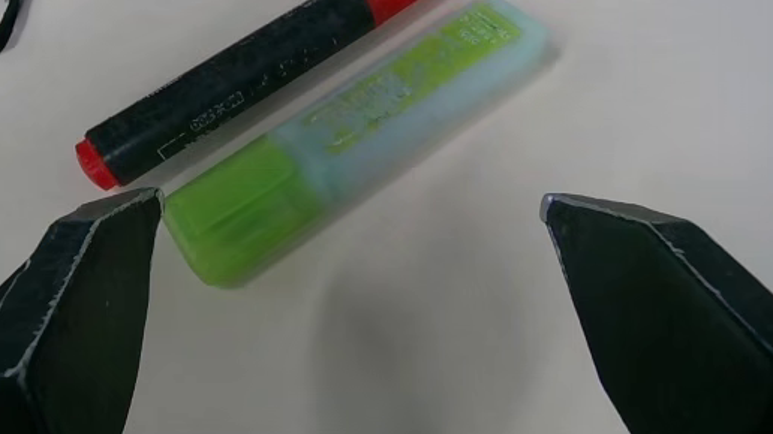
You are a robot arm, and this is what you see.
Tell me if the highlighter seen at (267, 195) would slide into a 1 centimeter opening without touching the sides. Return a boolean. False
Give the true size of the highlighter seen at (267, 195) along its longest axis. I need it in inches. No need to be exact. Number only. 5
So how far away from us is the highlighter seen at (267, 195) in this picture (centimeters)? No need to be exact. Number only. 15
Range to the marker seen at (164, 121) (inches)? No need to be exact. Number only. 6
